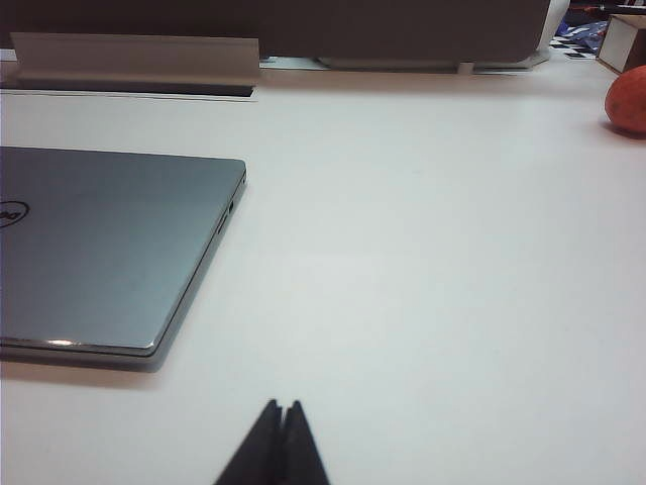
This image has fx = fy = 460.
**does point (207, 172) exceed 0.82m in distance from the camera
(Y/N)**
N

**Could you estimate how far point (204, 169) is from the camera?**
roughly 41.0cm

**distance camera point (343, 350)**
roughly 27.0cm

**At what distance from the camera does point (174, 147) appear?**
roughly 49.3cm

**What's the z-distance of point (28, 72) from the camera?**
roughly 70.1cm

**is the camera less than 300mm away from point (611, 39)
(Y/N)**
N

